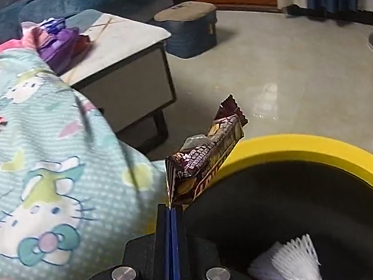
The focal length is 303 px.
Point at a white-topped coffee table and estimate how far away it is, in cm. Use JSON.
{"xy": [122, 48], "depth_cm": 83.8}
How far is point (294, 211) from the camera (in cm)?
33.3
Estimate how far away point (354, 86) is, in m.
1.145
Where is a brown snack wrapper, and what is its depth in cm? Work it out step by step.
Pixel: (206, 157)
Edges: (188, 137), (219, 168)
Apparent span = √((219 − 188)² + (168 − 137)²) = 44 px
Actual span ≈ 2.1 cm
Depth = focal length × actual span ÷ apparent span = 303 × 2.1 ÷ 44 = 14.5 cm
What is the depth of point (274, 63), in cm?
140.8
